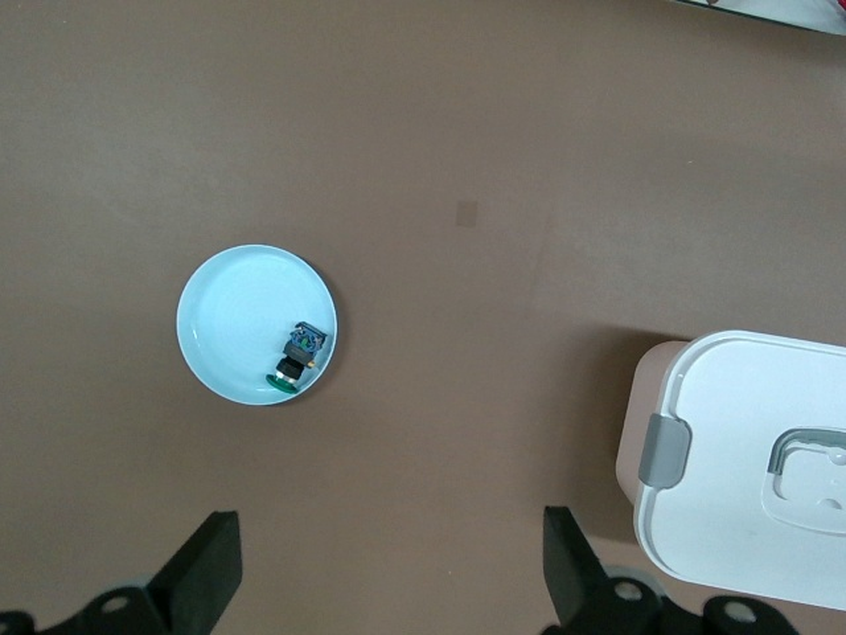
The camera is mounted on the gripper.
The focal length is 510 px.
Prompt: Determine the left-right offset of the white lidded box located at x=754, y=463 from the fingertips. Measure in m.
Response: right 0.30 metres

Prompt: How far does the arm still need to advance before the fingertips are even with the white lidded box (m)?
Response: 0.28 metres

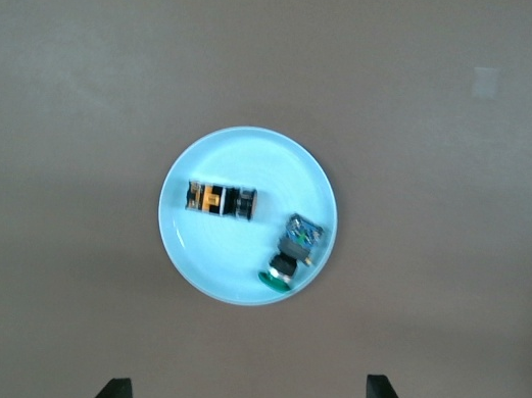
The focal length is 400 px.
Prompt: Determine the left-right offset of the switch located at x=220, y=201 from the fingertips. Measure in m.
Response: left 0.05 metres

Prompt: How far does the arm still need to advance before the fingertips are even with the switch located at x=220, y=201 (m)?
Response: 0.23 metres

